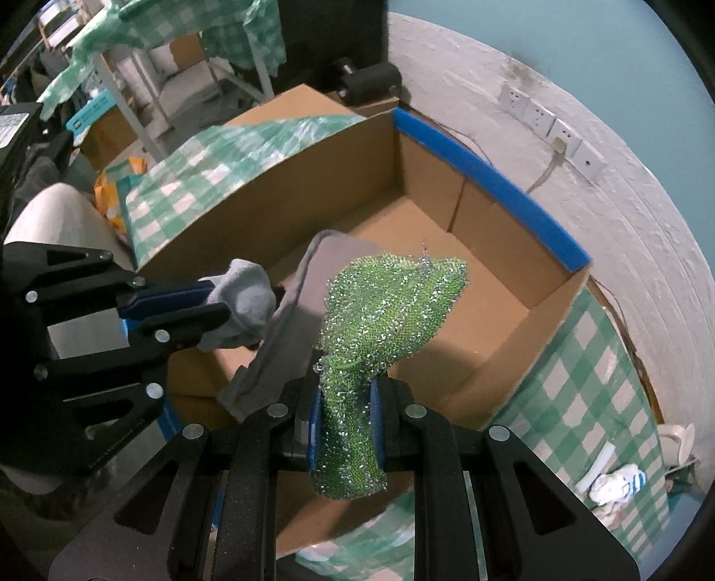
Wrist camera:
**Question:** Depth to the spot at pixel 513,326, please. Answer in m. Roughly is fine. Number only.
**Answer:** 0.24

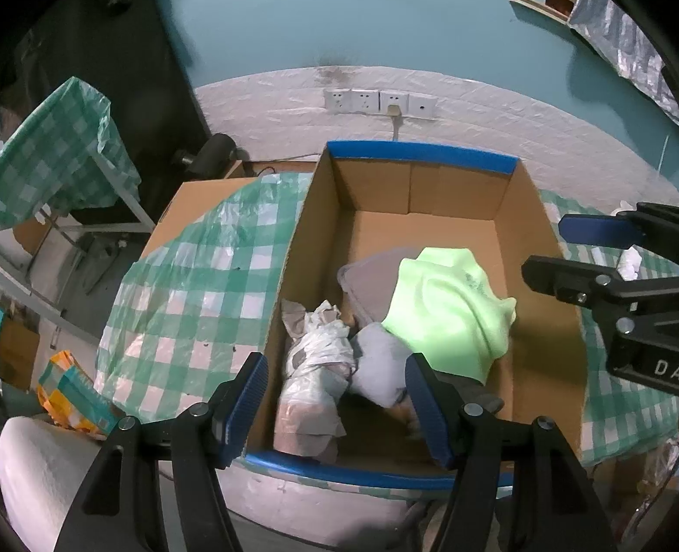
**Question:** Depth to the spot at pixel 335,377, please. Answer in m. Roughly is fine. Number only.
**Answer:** 0.17

